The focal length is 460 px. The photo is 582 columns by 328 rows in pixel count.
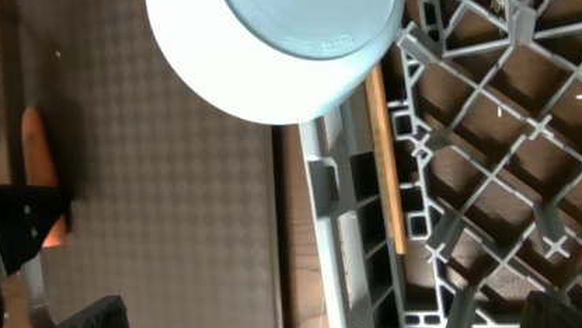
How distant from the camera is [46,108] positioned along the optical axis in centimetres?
46.3

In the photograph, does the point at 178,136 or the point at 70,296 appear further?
the point at 70,296

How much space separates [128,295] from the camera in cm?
43.6

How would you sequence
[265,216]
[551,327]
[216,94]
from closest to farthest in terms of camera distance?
1. [551,327]
2. [216,94]
3. [265,216]

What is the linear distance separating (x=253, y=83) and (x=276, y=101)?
15mm

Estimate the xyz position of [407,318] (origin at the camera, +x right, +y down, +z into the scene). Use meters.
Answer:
(0.080, 0.106, 0.305)

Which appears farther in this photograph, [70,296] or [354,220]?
[70,296]

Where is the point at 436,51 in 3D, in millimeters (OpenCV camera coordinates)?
(92, -71, 279)

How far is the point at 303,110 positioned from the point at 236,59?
0.137 feet

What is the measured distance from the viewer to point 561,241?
7.52 inches

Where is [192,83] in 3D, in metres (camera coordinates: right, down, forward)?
(-0.043, -0.036, 0.207)

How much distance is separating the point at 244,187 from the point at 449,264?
167mm

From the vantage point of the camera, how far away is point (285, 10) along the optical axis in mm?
179

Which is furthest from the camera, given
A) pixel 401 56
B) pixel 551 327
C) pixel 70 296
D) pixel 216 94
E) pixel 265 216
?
pixel 70 296

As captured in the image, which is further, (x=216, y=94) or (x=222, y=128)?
(x=222, y=128)

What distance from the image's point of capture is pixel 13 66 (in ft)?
1.55

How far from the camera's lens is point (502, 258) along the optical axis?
278mm

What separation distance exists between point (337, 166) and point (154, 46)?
22.8 cm

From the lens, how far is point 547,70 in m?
0.27

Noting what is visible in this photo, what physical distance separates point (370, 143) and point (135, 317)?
0.951ft

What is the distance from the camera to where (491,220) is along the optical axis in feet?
0.94

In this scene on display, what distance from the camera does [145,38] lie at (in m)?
0.40

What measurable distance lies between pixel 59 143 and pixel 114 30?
0.421 ft
